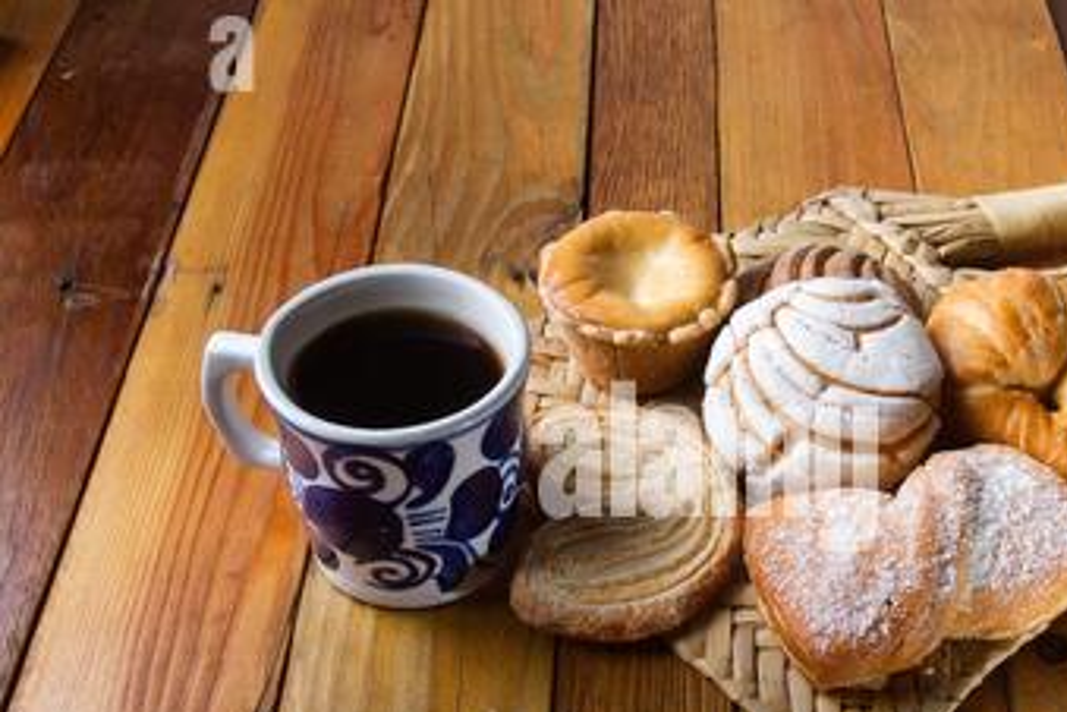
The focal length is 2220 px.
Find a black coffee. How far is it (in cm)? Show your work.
Pixel: (391, 370)
Opposite edges: (291, 379), (498, 360)
Size in the image = √((498 − 291)² + (379 − 360)²) = 208 px
Real size ≈ 7.1 cm
Depth = focal length × real size ÷ size in the image = 2220 × 7.1 ÷ 208 = 75.8 cm
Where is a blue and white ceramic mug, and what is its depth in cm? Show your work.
Pixel: (385, 474)
Opposite edges: (303, 291), (470, 590)
Size in the image = √((470 − 303)² + (590 − 291)²) = 342 px
Real size ≈ 11.5 cm
Depth = focal length × real size ÷ size in the image = 2220 × 11.5 ÷ 342 = 74.6 cm
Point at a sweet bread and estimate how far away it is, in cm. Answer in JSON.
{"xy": [920, 562], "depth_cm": 75.1}
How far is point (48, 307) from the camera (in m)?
0.895
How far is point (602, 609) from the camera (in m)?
0.765
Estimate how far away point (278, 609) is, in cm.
78.4
